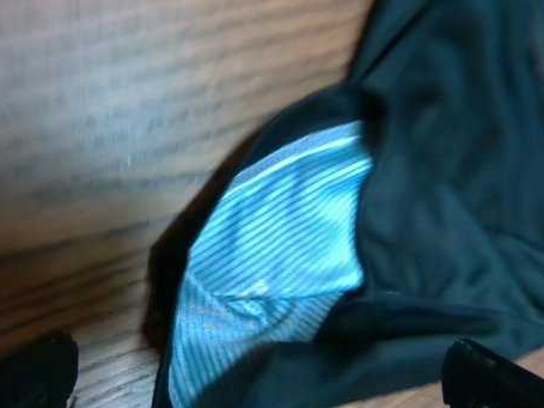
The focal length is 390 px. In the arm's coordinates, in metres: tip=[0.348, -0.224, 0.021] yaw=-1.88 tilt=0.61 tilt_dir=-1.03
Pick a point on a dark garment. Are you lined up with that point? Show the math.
Dark garment: at (499, 220)
Where the gripper would land, going straight down: (218, 321)
Error right in the picture ≈ 0.137 m
Error up in the picture ≈ 0.032 m
Picture right, in the arm's axes = (cos(yaw), sin(yaw)) = (cos(-1.88), sin(-1.88)) = (-0.304, -0.953)
Picture up, in the arm's axes = (-sin(yaw), cos(yaw)) = (0.953, -0.304)
Move = error right · picture right + error up · picture up = 0.137 · (-0.304, -0.953) + 0.032 · (0.953, -0.304) = (-0.011, -0.140) m
Target = tip + move = (0.348, -0.224) + (-0.011, -0.140) = (0.337, -0.364) m
Length of the move = √((-0.011)² + (-0.140)²) = 0.140 m
Lined up (within 0.02 m)? 0.140 ≥ 0.02, so no
